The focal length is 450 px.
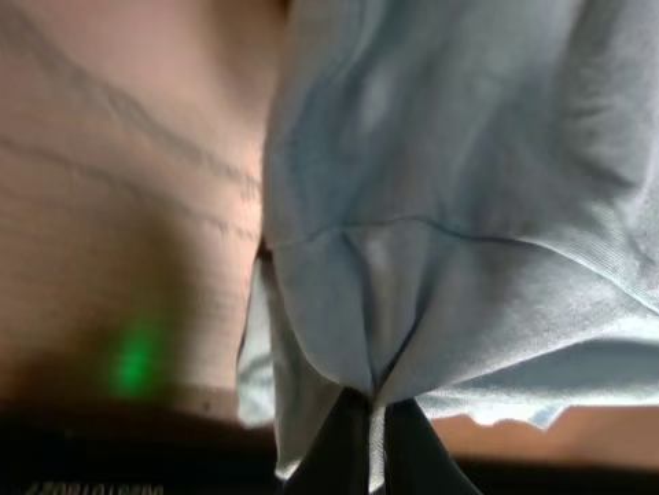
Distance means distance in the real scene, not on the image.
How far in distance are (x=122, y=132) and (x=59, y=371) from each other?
0.10 metres

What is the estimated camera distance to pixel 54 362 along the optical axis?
6.31 inches

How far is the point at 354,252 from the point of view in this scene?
0.420 ft

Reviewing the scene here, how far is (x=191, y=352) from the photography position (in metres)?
0.16

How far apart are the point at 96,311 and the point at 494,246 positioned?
0.13 m

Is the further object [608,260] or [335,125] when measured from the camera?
[608,260]

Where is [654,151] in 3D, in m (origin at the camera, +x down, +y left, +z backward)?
(-0.029, -0.098, -0.124)

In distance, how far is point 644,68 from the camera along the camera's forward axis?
10.9 cm

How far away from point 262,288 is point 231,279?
10 mm

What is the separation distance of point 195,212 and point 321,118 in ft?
0.14

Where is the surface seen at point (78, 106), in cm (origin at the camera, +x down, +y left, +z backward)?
(-3.2, 5.6, -10.6)

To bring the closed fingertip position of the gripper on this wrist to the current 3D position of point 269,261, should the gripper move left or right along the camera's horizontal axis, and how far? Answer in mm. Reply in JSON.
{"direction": "left", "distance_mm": 27}

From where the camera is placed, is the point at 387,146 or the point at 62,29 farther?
the point at 387,146

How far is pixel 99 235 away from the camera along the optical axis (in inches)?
5.08

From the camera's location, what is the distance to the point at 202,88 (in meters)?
0.10

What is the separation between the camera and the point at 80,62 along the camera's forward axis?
0.10 m

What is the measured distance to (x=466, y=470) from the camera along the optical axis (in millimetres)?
249

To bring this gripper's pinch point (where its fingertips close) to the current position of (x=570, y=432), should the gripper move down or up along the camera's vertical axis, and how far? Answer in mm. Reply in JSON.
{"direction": "down", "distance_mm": 71}

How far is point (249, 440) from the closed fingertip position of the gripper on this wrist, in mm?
131

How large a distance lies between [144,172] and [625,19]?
12.5 cm

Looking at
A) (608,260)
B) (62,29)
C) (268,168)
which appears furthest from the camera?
(608,260)

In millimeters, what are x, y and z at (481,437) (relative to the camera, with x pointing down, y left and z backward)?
(101, -81, -229)

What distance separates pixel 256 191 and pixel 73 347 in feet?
0.29

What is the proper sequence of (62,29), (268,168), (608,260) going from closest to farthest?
(62,29)
(268,168)
(608,260)

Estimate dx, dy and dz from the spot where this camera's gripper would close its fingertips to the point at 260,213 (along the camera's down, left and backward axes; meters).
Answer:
(-0.043, 0.028, -0.033)

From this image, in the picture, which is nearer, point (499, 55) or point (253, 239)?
point (499, 55)

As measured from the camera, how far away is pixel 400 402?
8.0cm
